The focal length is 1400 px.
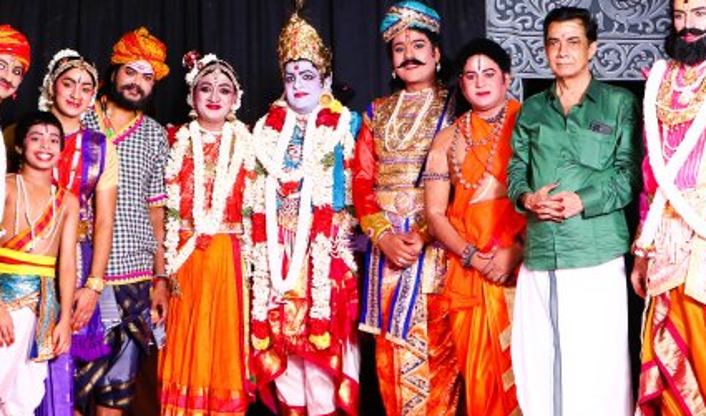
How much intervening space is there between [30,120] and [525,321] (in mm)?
2200

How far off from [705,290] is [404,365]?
52.3 inches

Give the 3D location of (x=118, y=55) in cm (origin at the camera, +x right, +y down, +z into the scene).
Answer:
(-106, -69, 627)

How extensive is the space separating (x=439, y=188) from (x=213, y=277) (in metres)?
1.07

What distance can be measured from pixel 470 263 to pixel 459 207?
27 centimetres

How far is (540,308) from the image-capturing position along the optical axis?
5.49m

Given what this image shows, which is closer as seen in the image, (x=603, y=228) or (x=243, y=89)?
(x=603, y=228)

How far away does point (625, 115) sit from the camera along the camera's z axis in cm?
549

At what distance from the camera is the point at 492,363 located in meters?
5.74

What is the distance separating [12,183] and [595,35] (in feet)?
8.11

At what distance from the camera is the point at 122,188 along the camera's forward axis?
20.2ft

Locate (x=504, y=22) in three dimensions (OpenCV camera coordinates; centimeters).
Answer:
(75, -92, 699)

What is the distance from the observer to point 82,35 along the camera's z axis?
705 centimetres

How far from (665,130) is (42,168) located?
252 cm

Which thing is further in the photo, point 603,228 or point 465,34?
point 465,34

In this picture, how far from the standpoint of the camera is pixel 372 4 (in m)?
7.10

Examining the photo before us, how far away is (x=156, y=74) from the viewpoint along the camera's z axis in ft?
20.8

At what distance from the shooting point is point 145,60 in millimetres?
6251

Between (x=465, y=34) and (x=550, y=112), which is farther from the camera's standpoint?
(x=465, y=34)

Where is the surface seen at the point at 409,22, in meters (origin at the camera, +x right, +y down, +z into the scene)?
(0.24, -0.80, 6.07)

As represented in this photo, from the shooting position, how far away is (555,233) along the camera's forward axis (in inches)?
213
